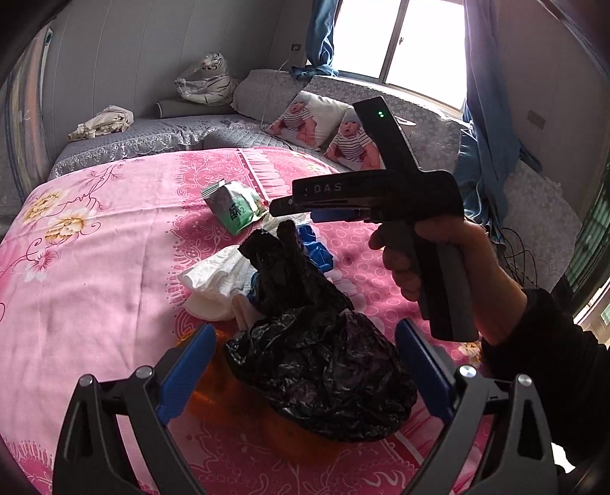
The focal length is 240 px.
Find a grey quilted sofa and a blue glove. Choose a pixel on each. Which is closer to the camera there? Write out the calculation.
Grey quilted sofa: at (160, 133), depth ≈ 98.8 cm
Blue glove: at (318, 251), depth ≈ 23.4 cm
Depths: 23.4 < 98.8
Closer to the camera: blue glove
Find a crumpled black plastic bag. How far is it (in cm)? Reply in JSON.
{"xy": [320, 366], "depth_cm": 10.5}
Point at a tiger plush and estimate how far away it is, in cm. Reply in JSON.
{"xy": [208, 82], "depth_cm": 146.7}
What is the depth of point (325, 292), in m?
0.143
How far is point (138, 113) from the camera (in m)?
1.350
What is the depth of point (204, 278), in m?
0.173
